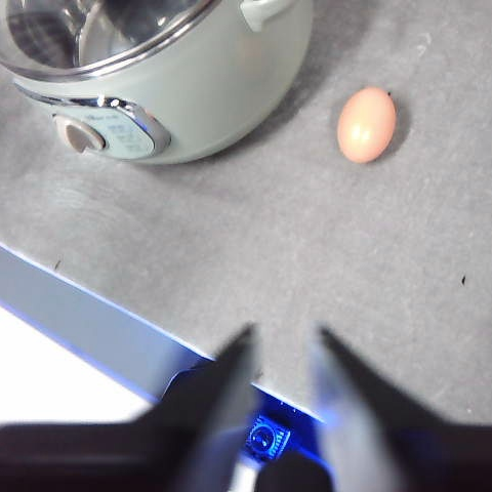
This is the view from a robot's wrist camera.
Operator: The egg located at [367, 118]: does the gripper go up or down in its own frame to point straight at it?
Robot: Shift up.
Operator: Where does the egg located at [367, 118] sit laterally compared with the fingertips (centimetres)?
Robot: About 6.1 cm right.
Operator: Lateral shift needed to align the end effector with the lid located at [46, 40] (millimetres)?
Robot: That's 201 mm left.
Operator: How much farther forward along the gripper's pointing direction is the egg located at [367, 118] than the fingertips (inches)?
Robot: Approx. 9.4 in.
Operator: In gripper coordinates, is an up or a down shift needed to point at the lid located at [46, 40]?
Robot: It's up in the gripper's frame.
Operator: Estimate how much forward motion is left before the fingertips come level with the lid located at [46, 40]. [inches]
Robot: That'd be 12.3 in.
